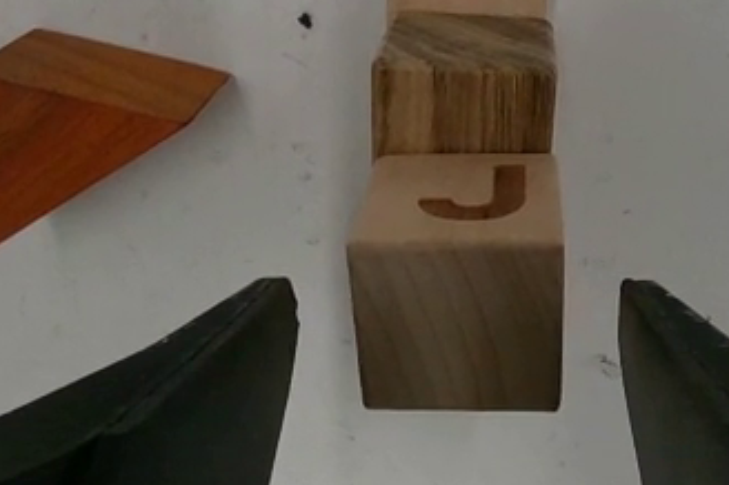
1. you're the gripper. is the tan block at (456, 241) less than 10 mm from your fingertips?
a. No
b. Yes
a. No
